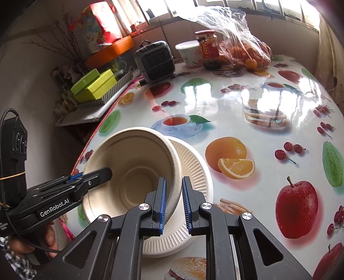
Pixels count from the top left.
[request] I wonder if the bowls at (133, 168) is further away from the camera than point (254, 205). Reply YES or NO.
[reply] YES
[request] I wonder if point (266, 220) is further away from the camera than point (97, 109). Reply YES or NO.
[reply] NO
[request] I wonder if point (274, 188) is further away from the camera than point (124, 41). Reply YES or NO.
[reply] NO
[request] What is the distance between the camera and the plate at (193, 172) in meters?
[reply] The camera is 0.170 m from the plate at (193, 172).
